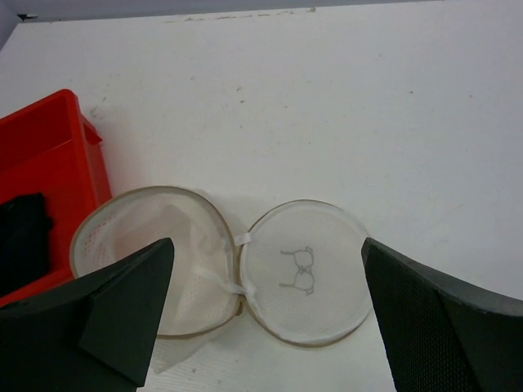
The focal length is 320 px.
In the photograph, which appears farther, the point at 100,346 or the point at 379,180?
the point at 379,180

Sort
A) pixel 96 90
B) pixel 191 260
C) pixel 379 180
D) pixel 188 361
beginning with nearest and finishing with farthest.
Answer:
pixel 191 260 → pixel 188 361 → pixel 379 180 → pixel 96 90

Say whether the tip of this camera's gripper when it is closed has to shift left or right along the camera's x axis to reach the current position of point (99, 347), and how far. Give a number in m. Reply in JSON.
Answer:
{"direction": "left", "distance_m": 0.044}

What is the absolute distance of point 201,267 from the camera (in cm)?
33.0

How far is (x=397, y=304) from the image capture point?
10.8 cm

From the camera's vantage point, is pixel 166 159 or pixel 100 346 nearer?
pixel 100 346

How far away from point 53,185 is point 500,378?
584 mm

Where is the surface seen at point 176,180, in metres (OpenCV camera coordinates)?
(-0.132, -0.030, 0.465)

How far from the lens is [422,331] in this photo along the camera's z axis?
9.1 cm

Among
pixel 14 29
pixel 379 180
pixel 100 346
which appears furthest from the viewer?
pixel 14 29

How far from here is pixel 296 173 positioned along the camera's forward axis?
1.423 feet

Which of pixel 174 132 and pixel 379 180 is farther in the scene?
pixel 174 132

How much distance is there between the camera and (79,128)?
434mm

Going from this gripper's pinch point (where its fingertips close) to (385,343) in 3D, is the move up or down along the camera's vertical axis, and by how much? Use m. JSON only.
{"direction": "down", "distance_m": 0.036}

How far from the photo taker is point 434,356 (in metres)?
0.08

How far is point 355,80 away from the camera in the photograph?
1.565 ft

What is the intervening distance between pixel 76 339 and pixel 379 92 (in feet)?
1.56

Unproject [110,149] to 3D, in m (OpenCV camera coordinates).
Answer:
(-0.252, -0.083, 0.511)

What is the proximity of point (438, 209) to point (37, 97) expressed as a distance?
699 mm

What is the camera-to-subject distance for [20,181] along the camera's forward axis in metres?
0.52

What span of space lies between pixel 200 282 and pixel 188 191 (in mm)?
93

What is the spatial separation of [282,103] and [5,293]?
0.47 metres

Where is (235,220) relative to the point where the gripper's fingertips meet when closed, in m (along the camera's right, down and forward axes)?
(-0.041, 0.007, 0.274)

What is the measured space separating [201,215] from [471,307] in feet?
0.98

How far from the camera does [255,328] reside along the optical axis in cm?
36.5

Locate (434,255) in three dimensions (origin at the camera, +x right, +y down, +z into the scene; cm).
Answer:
(18.9, 6.1, 36.1)

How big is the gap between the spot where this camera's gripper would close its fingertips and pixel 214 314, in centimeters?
20.7
